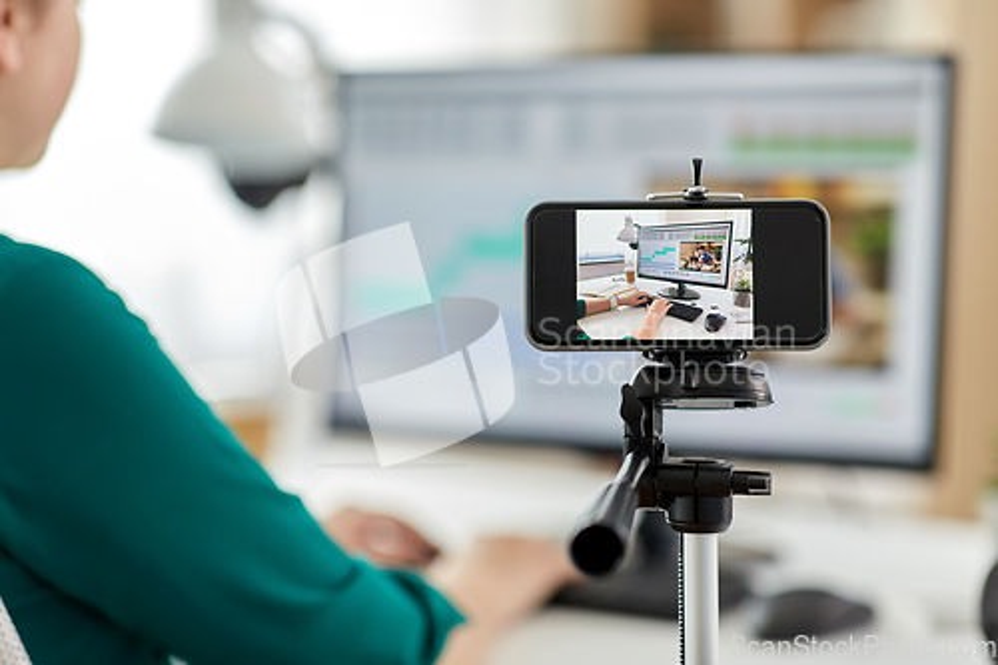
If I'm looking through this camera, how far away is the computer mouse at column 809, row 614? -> 1.043 m
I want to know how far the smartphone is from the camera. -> 0.669 m
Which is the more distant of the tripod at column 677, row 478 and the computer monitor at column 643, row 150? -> the computer monitor
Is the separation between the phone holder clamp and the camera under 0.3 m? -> no
